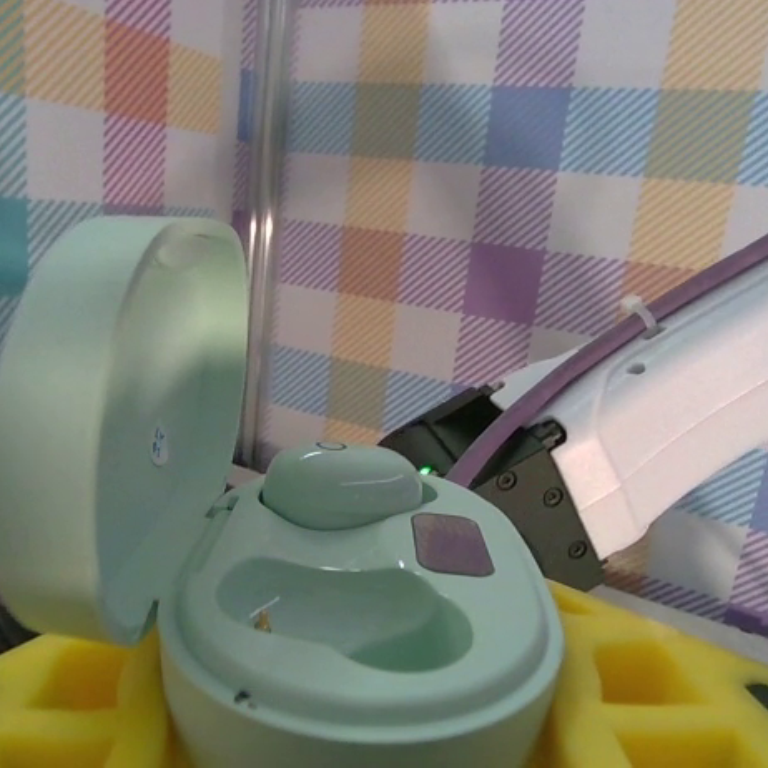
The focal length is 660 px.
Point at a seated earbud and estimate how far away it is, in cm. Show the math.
Position in the image: (326, 484)
Endpoints: (263, 486), (421, 486)
Size in pixels = 421 - 263 = 158 px
Actual size ≈ 2.1 cm
Depth = focal length * actual size / size in pixels = 660 * 2.1 / 158 = 8.8 cm
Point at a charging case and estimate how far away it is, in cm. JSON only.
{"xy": [396, 639], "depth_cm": 6.8}
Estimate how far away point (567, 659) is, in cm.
6.8
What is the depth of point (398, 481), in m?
0.09
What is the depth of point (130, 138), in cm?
68.7
